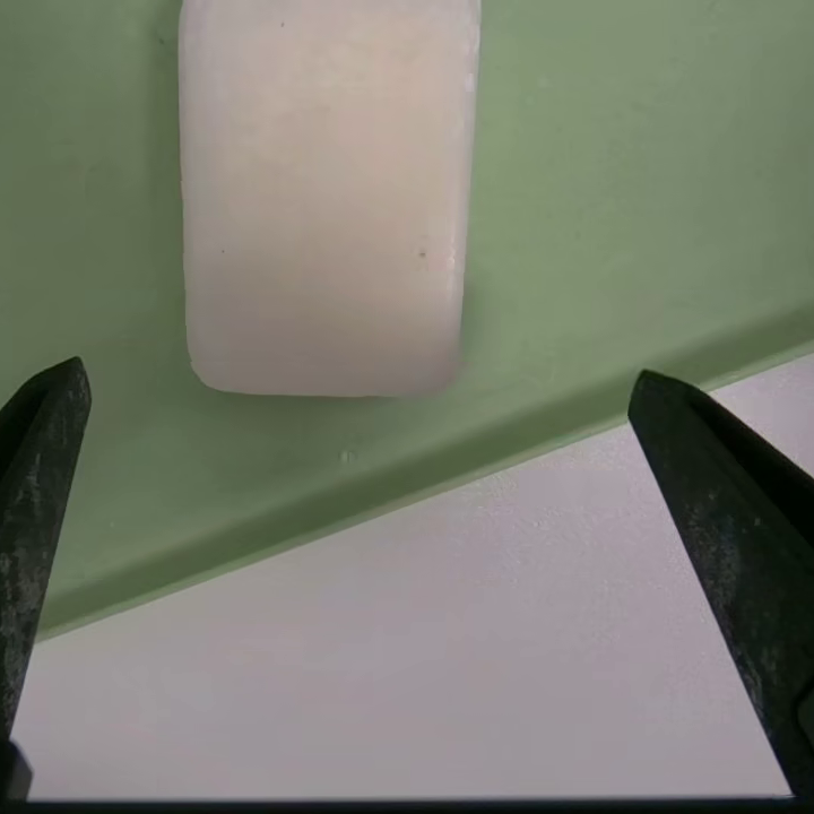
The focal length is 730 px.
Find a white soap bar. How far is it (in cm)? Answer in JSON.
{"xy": [329, 83], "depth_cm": 13.8}
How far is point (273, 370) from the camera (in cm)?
15.6
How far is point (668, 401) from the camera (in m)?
0.109
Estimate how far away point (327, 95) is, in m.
0.139
